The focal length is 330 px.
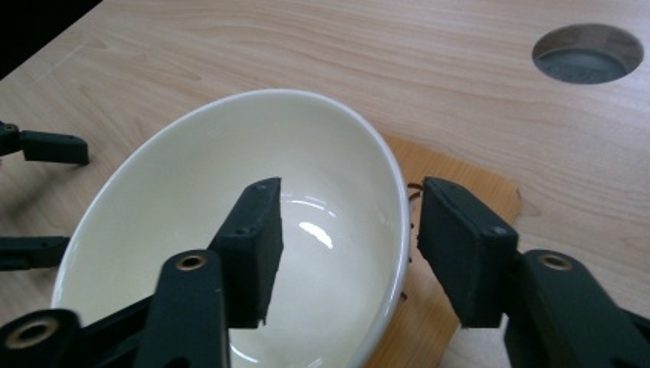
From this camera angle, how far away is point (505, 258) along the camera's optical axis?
0.070 m

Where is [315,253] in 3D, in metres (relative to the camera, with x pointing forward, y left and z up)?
(0.161, 0.004, -0.033)

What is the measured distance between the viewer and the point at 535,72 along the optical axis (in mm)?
184

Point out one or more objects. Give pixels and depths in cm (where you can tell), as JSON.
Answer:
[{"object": "bowl", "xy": [192, 207], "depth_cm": 15.6}, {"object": "mat", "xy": [460, 177]}]

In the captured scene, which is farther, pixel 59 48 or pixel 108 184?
pixel 59 48

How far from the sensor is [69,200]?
248 millimetres

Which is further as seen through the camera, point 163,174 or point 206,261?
point 163,174

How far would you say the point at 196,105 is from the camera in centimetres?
26.1

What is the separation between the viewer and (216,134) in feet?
0.484

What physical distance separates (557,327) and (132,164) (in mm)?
147

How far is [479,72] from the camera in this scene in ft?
0.644

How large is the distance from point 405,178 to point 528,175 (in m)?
0.056

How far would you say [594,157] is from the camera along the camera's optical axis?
0.495ft

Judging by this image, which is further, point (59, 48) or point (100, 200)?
point (59, 48)

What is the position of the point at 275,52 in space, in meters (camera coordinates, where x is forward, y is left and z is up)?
(0.268, 0.039, 0.107)

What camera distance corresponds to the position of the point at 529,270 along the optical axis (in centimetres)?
6.5

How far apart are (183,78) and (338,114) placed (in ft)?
0.713

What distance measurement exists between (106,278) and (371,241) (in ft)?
0.347
